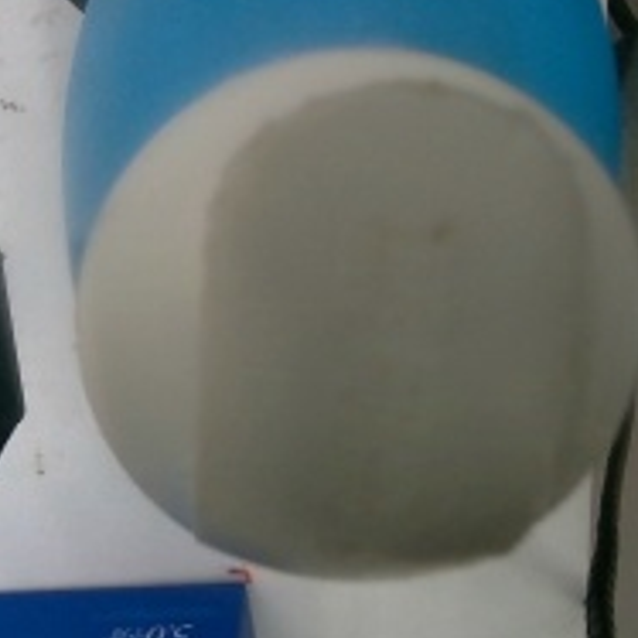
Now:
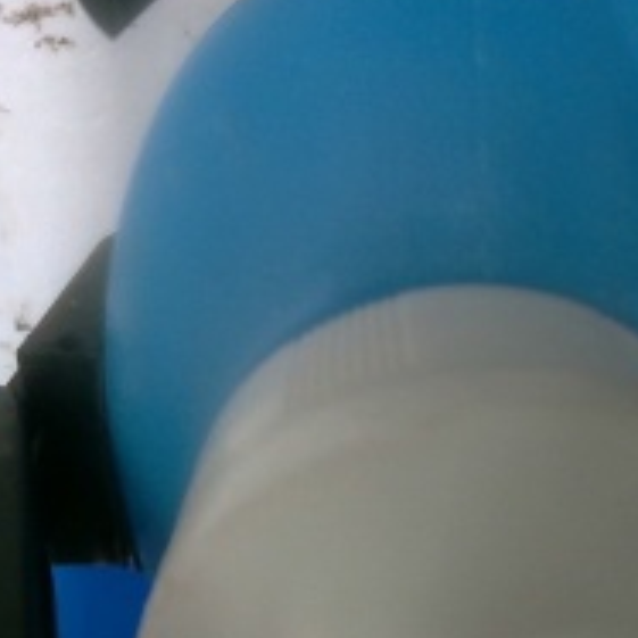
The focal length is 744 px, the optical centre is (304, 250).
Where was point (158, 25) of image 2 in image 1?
[47, 106]
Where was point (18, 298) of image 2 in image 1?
out of view
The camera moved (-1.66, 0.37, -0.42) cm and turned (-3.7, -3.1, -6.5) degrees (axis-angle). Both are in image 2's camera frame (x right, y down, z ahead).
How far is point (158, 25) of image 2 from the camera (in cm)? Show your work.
In image 1: (47, 106)
Lens distortion: small
Without the rotation = (47, 106) rotated by (3.7, 3.1, 6.5) degrees = (108, 32)
Shift in x = 108 - 158 = -50 px
Pixels from centre = 108 - 304 = -196 px
Depth = (focal length * move right - pixels from centre * move ahead) / shift = (744 * (-1.66) - (-196) * (-0.42)) / (-50) = (-1235.04 - 82.32) / (-50) = -1317.36 / (-50) = 26.3 cm
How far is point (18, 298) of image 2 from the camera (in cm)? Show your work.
In image 1: out of view, so can't triangulate
Depth ~ 30.4 cm
